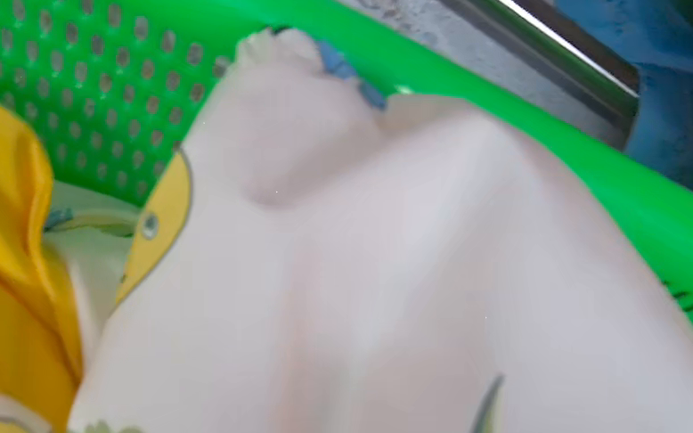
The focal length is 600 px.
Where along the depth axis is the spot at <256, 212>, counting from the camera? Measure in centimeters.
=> Around 10.0 centimeters
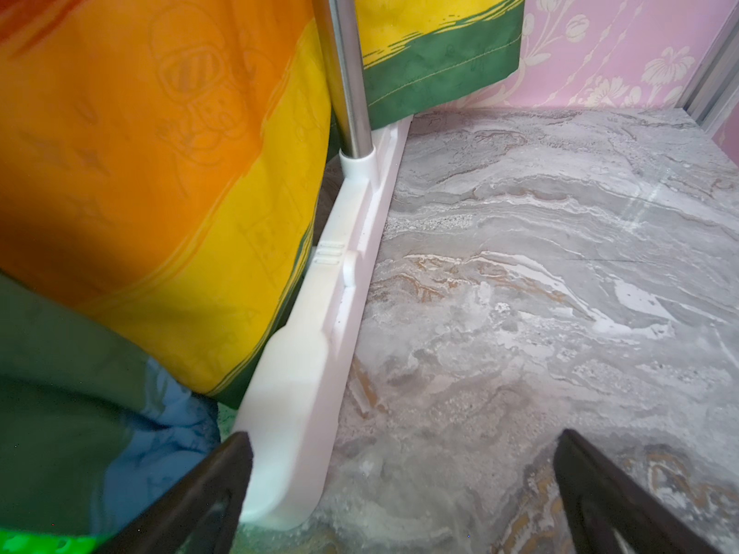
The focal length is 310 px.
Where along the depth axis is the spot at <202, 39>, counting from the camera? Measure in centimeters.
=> Around 10.8 centimeters
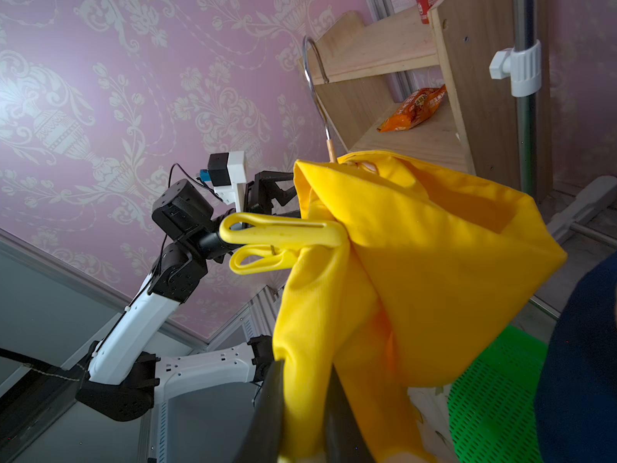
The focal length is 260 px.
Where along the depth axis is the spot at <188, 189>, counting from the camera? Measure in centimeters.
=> Around 36.8 centimeters
